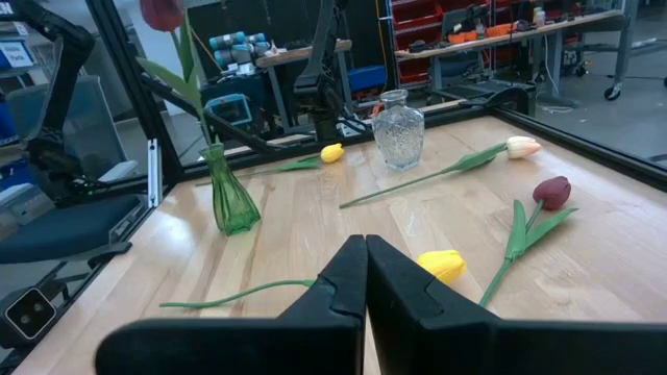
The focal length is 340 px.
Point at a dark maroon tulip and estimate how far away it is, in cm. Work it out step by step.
Pixel: (552, 191)
Edge pixels: (543, 182), (564, 202)
Span in pixels = sqrt((564 - 543)**2 + (202 - 182)**2) = 29 px
Physical span ~ 3.2 cm
Depth = focal length * physical span / span in pixels = 340 * 3.2 / 29 = 37.5 cm
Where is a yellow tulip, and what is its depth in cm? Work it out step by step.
Pixel: (443, 264)
Edge pixels: (430, 252), (460, 274)
Span in pixels = sqrt((460 - 430)**2 + (274 - 252)**2) = 37 px
Physical span ~ 3.2 cm
Depth = focal length * physical span / span in pixels = 340 * 3.2 / 37 = 29.4 cm
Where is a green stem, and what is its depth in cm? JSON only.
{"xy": [193, 305], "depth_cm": 36.8}
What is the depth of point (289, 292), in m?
0.359
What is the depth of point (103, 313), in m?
0.391
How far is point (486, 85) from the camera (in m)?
2.359
